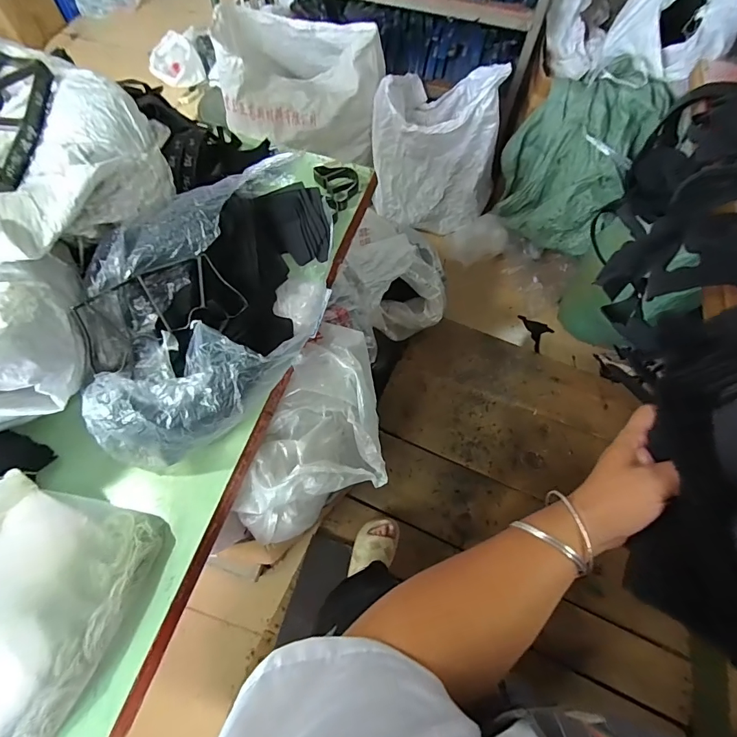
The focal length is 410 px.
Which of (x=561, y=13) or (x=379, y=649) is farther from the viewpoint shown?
(x=561, y=13)

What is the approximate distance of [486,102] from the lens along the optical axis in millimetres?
1377

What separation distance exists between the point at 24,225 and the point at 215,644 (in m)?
1.191

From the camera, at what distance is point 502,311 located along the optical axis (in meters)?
1.750

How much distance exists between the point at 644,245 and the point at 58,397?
95.7 cm

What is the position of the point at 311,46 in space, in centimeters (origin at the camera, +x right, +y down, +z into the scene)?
(-22.0, -123.7, 158.8)

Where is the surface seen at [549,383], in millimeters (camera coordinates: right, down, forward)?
(669, 54, 1529)

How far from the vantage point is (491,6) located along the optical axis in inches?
53.77

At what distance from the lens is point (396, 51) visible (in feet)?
5.251

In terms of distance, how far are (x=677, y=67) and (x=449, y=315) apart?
1045mm

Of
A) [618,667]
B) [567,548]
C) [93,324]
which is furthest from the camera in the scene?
[618,667]

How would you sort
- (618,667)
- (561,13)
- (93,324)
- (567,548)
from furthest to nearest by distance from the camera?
(561,13), (618,667), (93,324), (567,548)

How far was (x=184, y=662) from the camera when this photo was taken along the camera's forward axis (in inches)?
46.75

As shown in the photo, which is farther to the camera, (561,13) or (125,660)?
(561,13)

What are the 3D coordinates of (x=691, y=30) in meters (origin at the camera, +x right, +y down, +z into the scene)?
(0.925, -0.968, 1.183)

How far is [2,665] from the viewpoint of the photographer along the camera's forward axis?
504mm

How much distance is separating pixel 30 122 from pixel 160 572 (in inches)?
29.39

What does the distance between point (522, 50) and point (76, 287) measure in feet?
5.192

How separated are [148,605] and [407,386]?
3.319 ft

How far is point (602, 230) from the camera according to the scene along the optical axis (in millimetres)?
1492

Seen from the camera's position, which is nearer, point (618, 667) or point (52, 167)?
point (52, 167)

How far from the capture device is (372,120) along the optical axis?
63.16 inches

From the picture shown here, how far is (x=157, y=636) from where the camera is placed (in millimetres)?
624
